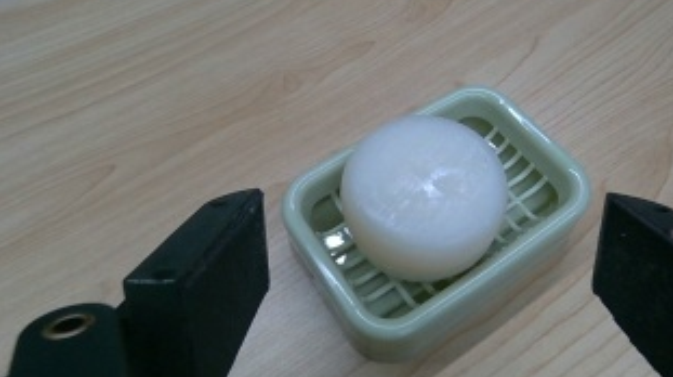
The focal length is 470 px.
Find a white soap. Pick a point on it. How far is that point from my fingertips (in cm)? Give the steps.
Where the fingertips would meet: at (425, 224), depth ~ 11.4 cm
White soap: at (425, 193), depth ~ 17.5 cm
Ahead = object depth - fingertip depth = 17.5 - 11.4 = 6.1 cm
Right of the fingertips ~ 0.5 cm
Down from the fingertips ~ -0.7 cm
Straight-line distance = sqrt(ahead**2 + right**2 + down**2) = sqrt(6.1**2 + 0.5**2 + (-0.7)**2) = 6.2 cm
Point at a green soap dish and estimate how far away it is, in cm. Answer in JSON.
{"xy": [392, 330], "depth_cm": 17.2}
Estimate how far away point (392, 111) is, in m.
0.264
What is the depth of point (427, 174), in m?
0.178
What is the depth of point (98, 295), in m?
0.210
